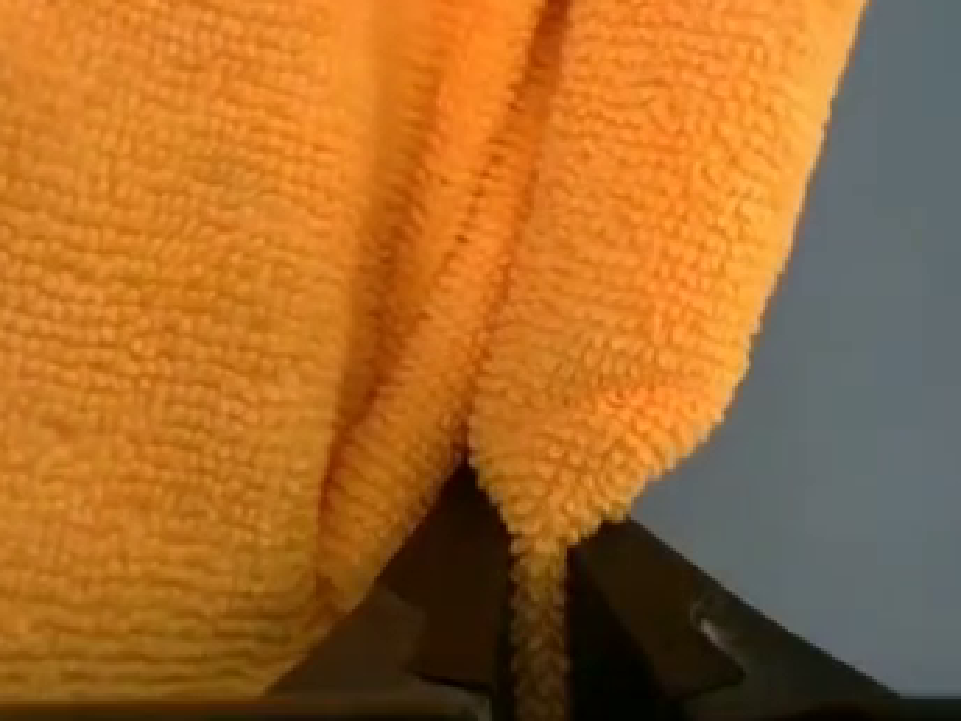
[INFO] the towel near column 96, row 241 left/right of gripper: Left
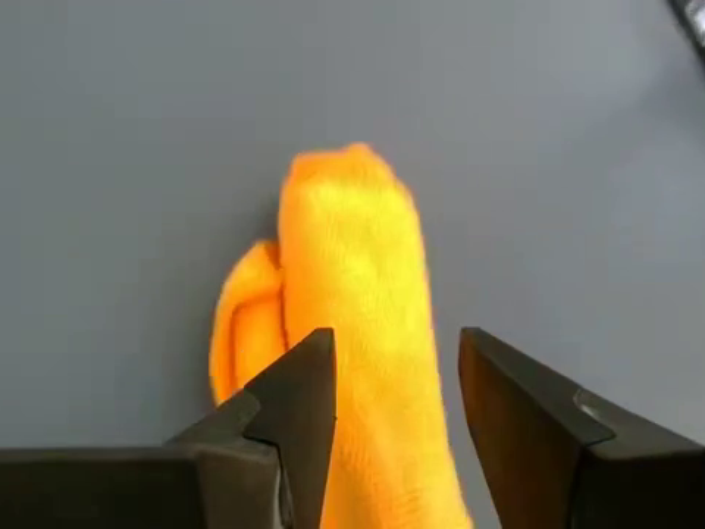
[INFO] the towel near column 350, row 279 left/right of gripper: Left
